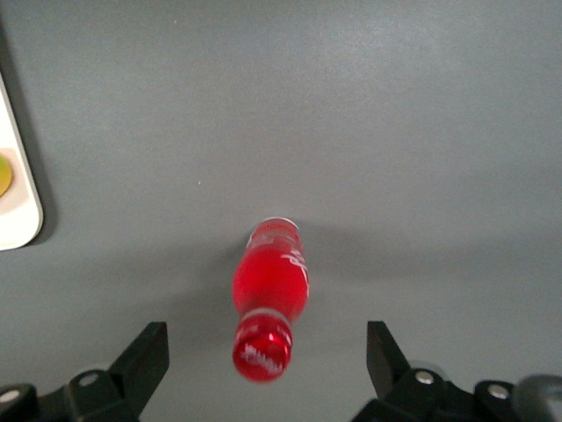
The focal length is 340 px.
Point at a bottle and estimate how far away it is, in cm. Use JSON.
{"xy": [270, 283], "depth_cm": 19.2}
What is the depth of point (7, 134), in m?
0.302
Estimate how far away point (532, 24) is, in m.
0.298
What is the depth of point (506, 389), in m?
0.088
